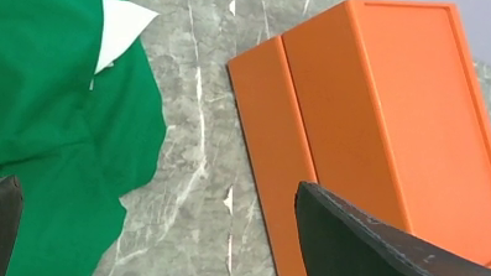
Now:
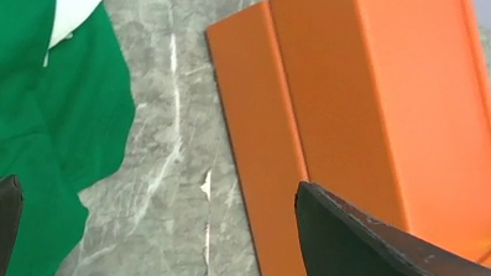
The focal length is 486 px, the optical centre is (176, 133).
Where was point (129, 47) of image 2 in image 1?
[160, 76]
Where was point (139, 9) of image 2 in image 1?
[169, 44]
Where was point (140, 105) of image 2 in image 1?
[170, 127]
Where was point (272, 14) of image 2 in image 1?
[285, 48]
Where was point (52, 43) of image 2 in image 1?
[97, 70]
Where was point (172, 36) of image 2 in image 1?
[198, 68]
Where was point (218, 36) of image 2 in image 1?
[237, 68]
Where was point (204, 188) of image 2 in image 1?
[227, 203]
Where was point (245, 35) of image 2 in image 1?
[262, 66]
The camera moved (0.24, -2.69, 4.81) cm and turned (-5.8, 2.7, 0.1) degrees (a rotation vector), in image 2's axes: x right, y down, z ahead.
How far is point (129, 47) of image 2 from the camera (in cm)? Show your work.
In image 1: (160, 76)
Lens distortion: small
Without the rotation = (160, 76) rotated by (5.8, -2.7, -0.1) degrees = (136, 25)
Shift in y = 25 − 47 = -22 px
Pixels from centre = 25 − 133 = -108 px
Depth = (focal length × move down − pixels from centre × move ahead) / shift = (486 × (-2.69) − (-108) × 4.81) / (-22) = (-1307.34 − (-519.48)) / (-22) = -787.86 / (-22) = 35.8 cm
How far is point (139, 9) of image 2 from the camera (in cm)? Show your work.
In image 1: (169, 44)
Lens distortion: small
Without the rotation = (169, 44) rotated by (5.8, -2.7, -0.1) degrees = (145, -8)
Shift in y = -8 − 9 = -17 px
Pixels from centre = -8 − 133 = -141 px
Depth = (focal length × move down − pixels from centre × move ahead) / shift = (486 × (-2.69) − (-141) × 4.81) / (-17) = (-1307.34 − (-678.21)) / (-17) = -629.13 / (-17) = 37.0 cm
